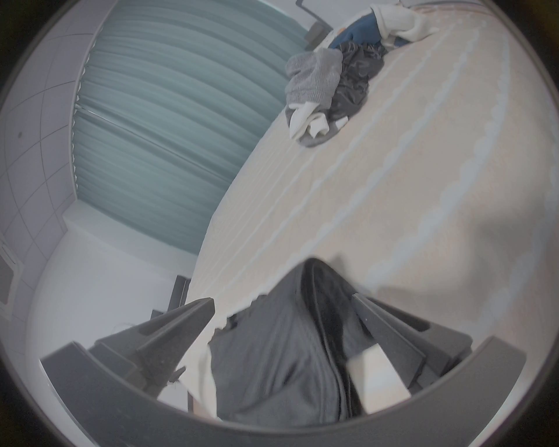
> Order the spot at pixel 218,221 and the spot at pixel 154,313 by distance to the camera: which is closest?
Closer: the spot at pixel 218,221
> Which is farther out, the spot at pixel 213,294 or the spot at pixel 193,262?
That would be the spot at pixel 193,262.
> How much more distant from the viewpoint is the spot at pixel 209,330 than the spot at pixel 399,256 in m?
Something like 0.26 meters.
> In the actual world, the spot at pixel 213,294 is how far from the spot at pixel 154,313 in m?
Around 2.10 meters.
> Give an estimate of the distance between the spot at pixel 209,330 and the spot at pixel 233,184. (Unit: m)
About 1.05 meters, straight-line.
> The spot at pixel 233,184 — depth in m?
Estimated at 1.18 meters.
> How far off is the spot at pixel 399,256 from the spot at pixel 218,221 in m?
About 1.01 meters apart.
